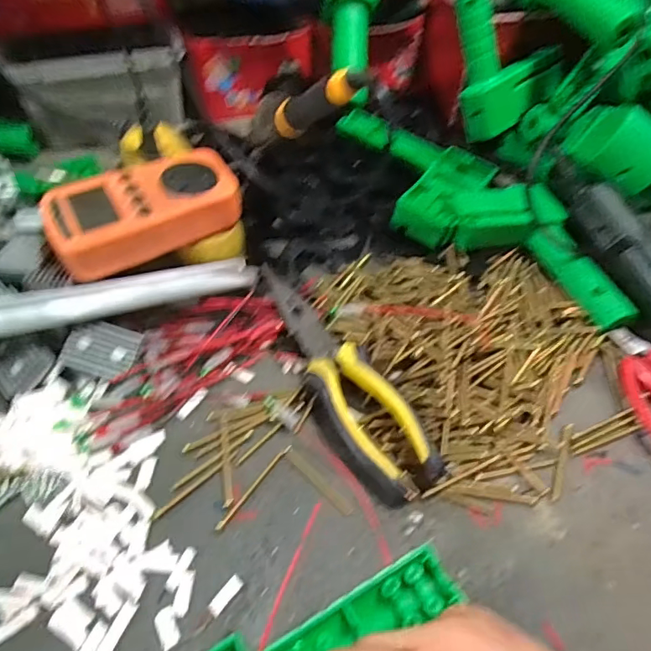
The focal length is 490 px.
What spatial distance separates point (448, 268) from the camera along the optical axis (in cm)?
38.1

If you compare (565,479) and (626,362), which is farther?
(626,362)

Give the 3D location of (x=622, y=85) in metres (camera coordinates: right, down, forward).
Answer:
(0.292, -0.236, 0.481)

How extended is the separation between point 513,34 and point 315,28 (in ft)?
0.700

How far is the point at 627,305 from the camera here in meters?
0.364

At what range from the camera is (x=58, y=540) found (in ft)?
0.873

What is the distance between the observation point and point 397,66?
57.7cm

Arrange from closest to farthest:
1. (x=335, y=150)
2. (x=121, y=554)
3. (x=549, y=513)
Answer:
1. (x=121, y=554)
2. (x=549, y=513)
3. (x=335, y=150)

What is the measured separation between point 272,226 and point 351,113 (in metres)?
0.152

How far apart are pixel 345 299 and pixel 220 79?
31.2 cm

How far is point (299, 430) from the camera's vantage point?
31.4 centimetres

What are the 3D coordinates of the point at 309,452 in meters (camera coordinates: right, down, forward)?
(-0.010, 0.080, 0.307)

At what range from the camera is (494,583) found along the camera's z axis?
0.874ft

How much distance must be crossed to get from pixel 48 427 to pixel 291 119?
27.6 cm

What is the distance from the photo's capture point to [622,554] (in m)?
0.285

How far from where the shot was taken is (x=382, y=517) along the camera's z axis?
11.09 inches

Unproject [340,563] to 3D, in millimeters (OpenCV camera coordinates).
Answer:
(8, 132, 271)

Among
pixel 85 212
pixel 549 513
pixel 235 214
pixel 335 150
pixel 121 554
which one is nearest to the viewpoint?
pixel 121 554

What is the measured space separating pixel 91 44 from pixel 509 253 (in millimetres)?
518

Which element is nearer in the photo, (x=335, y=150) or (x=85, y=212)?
(x=85, y=212)

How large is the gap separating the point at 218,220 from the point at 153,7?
0.983ft

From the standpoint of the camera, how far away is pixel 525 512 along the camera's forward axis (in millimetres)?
290

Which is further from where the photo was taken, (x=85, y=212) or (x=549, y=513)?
(x=85, y=212)
